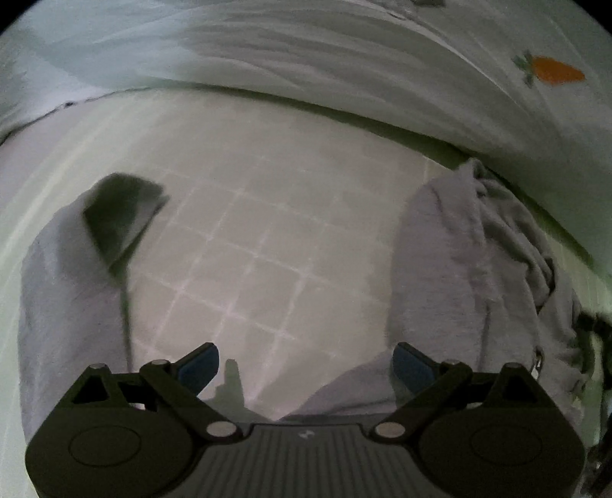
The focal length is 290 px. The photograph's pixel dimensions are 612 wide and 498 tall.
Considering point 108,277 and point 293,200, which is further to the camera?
point 293,200

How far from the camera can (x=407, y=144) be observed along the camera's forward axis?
0.853 ft

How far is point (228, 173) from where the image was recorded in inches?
8.63

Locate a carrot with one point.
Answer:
[557,71]

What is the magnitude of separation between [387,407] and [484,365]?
8.3cm

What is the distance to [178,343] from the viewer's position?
0.531ft

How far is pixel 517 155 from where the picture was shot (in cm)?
18.6

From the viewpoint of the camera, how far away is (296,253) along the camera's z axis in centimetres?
19.7

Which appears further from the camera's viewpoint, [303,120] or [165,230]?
[303,120]

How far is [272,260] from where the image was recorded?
193mm

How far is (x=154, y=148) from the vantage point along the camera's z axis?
0.735 feet

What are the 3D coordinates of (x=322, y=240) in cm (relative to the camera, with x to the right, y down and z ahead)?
(1.3, -2.3, 20.4)

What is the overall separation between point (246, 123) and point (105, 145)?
158 mm

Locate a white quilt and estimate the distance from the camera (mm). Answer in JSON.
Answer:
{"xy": [344, 65], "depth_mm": 196}

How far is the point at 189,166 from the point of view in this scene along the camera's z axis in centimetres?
21.8

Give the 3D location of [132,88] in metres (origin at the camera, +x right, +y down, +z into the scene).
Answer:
(-0.219, -0.234, 0.250)

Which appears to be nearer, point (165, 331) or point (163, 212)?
point (165, 331)

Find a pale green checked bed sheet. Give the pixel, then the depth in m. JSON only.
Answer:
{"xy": [268, 230], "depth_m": 0.202}

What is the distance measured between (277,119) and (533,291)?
0.297 metres

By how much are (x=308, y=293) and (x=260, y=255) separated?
0.043 meters

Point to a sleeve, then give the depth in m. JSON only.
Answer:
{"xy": [73, 291], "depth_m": 0.158}
